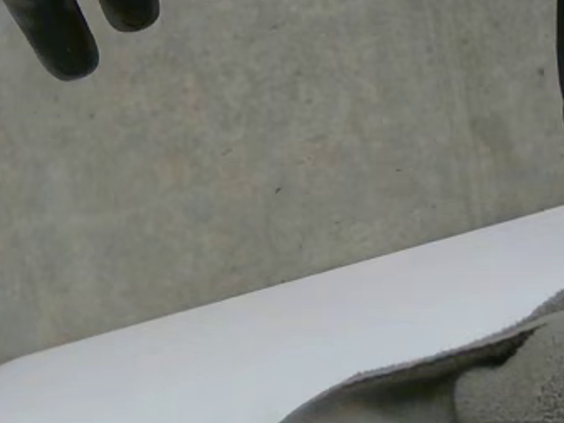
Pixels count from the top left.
<question>Point column 485, row 279 vs point column 450, row 198: is the first one nearer the camera?</question>
<answer>yep</answer>
<question>depth from camera for point column 103, row 31
Round it.</question>
<answer>0.65 metres</answer>
<question>Compute the depth of point column 259, row 262 in camera coordinates. Round it.</question>
<answer>0.71 metres</answer>
<question>Give the depth of point column 360, row 12 relative to the camera. Round it.</question>
<answer>0.67 metres</answer>
<question>Estimate how far point column 143, row 136 lies from point column 485, row 279 in the physical scene. Round it.</question>
<answer>0.37 metres</answer>
<question>how far away is point column 259, row 262 from point column 360, row 12
Round it.</question>
<answer>0.28 metres</answer>
<question>What is the depth value of point column 143, row 136? Round it.</question>
<answer>0.67 metres</answer>
<question>How far does point column 432, row 145 lie from the point of view of this shot? Round it.</question>
<answer>0.70 metres</answer>
